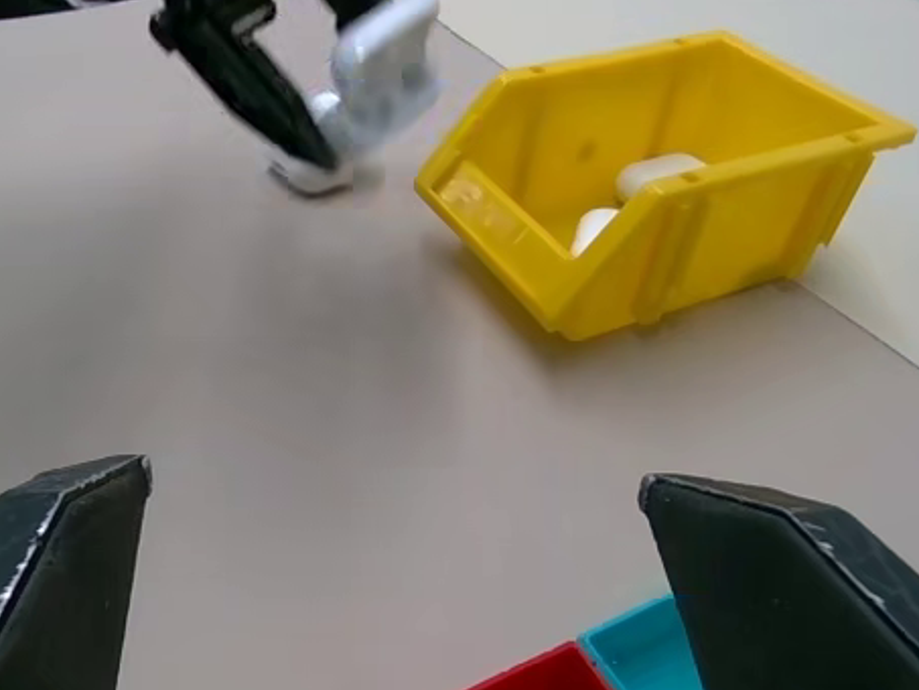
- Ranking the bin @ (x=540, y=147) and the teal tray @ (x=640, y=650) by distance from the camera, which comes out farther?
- The bin.
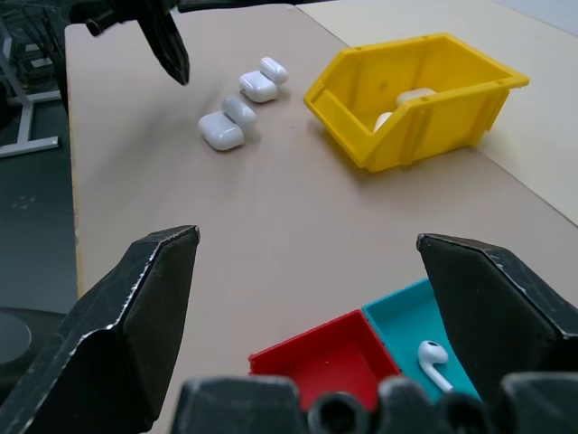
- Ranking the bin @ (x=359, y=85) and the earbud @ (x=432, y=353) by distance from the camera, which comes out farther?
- The bin.
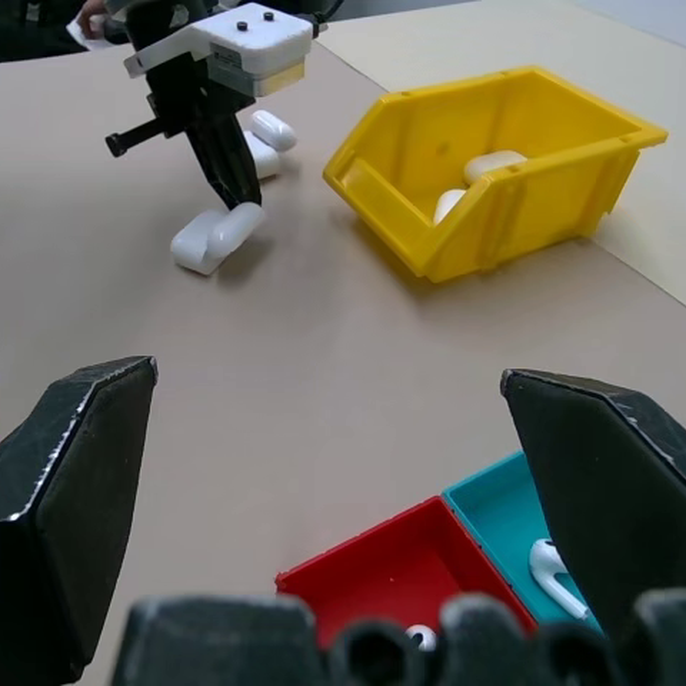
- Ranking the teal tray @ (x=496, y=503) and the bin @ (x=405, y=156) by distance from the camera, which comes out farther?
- The bin.
